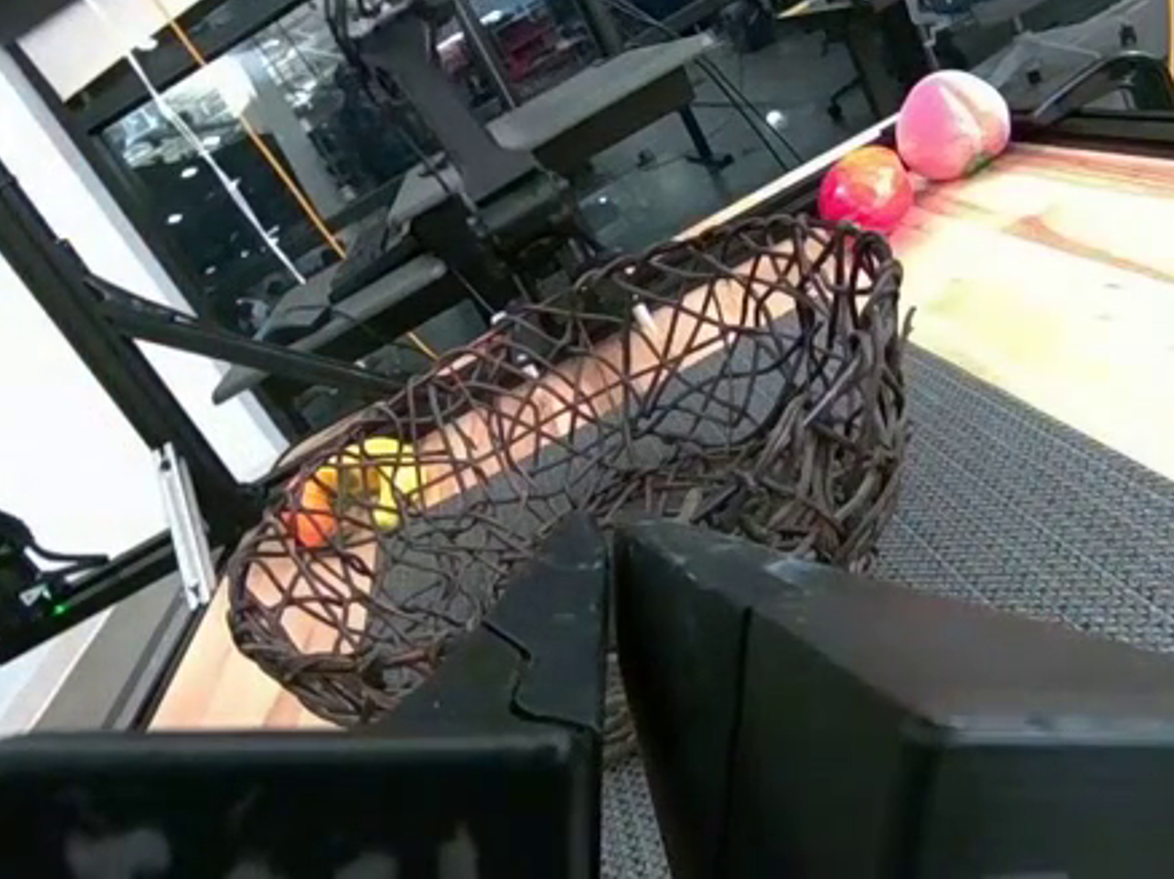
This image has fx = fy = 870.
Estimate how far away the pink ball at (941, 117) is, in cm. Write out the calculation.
Physical size ≈ 7.9 cm
Opposite edges: (913, 89), (987, 163)
Apparent size = √((987 - 913)² + (163 - 89)²) = 105 px
Depth = focal length · physical size / apparent size = 870 · 7.9 / 105 = 65.5 cm
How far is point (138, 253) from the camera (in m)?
3.715
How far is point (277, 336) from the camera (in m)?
1.155
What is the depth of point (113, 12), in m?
3.463
